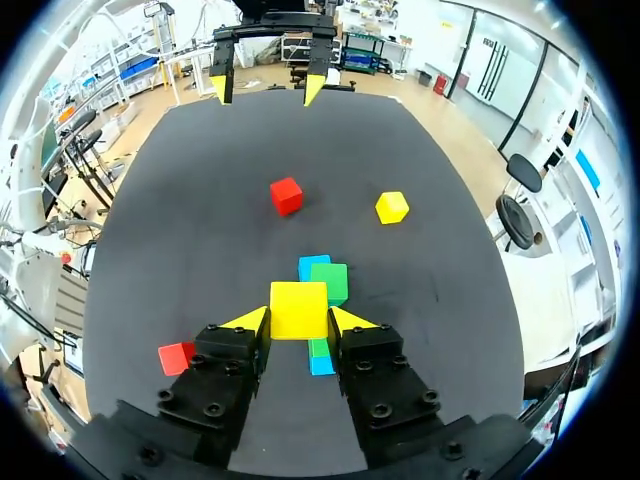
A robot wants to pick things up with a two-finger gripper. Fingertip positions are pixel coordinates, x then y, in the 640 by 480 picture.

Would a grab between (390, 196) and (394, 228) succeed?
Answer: Yes

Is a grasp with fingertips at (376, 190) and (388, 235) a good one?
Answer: Yes

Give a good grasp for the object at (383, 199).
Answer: [[377, 218], [407, 215]]

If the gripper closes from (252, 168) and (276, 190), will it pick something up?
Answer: No

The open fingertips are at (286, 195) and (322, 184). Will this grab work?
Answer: No

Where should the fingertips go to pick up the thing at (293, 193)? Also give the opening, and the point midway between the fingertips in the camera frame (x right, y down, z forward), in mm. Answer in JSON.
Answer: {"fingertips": [[267, 207], [304, 193]], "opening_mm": 53, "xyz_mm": [-25, -41, 268]}

